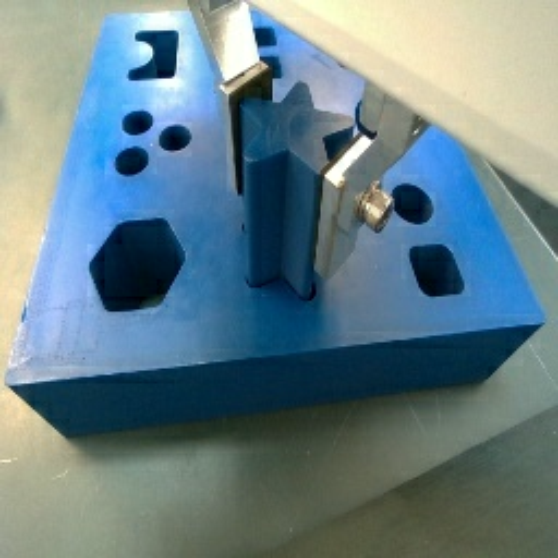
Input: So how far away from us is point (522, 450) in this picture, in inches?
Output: Approximately 6.3 inches.
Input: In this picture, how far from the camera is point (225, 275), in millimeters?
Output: 154 millimeters, roughly.
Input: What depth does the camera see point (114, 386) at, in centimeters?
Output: 13.9 centimeters, roughly.
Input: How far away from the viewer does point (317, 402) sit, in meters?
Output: About 0.177 meters.
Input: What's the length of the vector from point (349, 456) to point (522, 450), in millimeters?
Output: ~81 millimeters
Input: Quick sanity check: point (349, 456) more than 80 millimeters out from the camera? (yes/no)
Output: yes
